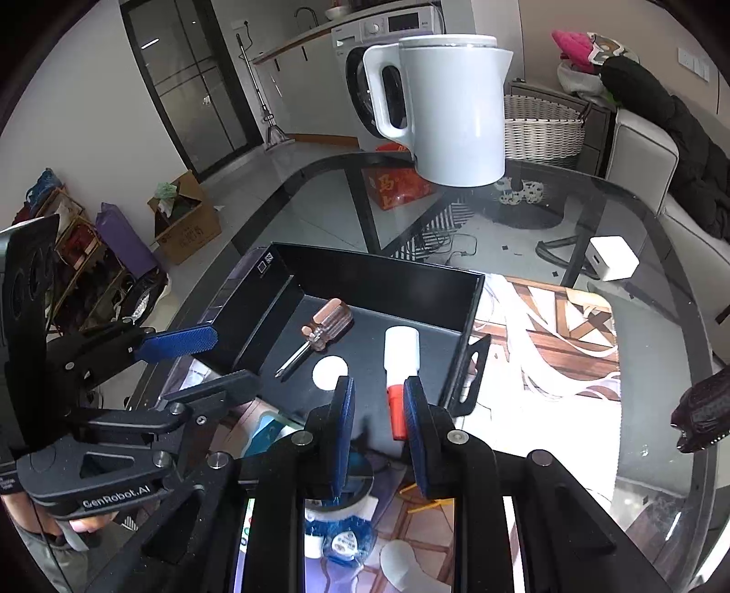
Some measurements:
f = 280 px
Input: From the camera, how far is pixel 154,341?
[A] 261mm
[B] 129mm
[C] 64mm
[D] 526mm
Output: [B]
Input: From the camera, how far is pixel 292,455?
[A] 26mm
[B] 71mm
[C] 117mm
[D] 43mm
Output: [B]
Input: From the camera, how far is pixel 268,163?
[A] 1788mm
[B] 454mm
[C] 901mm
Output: [A]
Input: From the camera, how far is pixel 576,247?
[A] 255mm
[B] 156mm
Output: [A]
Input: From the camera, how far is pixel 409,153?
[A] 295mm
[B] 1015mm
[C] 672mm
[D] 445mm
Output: [D]
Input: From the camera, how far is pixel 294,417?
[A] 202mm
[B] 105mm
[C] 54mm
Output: [A]
